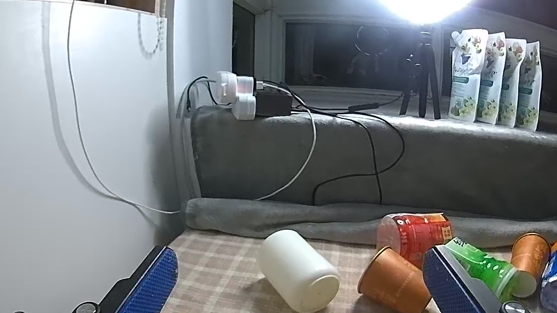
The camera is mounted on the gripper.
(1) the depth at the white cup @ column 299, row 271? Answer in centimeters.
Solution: about 30.6 centimeters
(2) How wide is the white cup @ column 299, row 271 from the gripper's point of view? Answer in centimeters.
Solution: about 6.7 centimeters
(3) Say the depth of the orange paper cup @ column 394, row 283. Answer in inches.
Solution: about 11.9 inches
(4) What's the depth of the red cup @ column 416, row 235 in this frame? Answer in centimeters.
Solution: about 36.2 centimeters
